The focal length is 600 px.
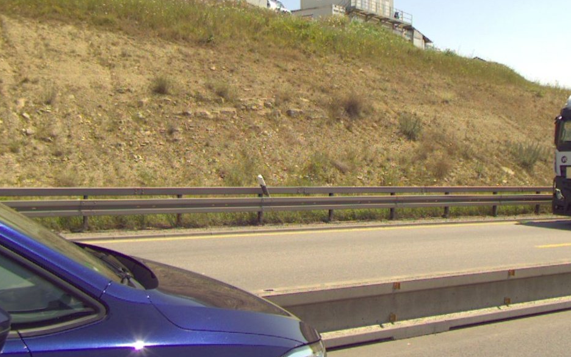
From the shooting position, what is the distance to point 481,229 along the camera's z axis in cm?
1385

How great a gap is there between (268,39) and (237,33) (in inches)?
58.2

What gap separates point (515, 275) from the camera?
630 centimetres

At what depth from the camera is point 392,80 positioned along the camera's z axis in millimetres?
29295

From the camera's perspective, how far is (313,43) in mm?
29547

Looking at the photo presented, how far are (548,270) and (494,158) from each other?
66.7 ft

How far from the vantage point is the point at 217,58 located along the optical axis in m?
24.9

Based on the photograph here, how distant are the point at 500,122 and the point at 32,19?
21636 millimetres

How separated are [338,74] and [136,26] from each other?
9.35 m

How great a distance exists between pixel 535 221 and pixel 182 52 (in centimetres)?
1492

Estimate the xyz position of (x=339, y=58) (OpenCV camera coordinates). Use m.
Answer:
(2.65, -5.65, 29.34)

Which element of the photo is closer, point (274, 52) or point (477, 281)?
point (477, 281)

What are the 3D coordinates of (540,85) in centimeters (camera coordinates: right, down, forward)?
(1574, -551, 3715)

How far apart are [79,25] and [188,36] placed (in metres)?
4.47

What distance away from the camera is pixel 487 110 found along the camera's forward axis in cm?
3055

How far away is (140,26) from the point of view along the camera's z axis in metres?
24.8

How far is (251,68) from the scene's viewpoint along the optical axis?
82.5ft

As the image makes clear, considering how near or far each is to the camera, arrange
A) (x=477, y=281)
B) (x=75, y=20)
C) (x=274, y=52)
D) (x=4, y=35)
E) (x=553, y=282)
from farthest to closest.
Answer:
(x=274, y=52) > (x=75, y=20) > (x=4, y=35) > (x=553, y=282) > (x=477, y=281)

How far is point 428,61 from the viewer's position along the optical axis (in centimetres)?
3329

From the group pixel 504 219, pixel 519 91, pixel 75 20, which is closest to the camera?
pixel 504 219

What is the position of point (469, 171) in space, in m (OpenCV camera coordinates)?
(7.29, -0.29, 23.94)

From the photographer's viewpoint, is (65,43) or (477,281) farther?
(65,43)

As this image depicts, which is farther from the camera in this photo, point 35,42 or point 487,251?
point 35,42
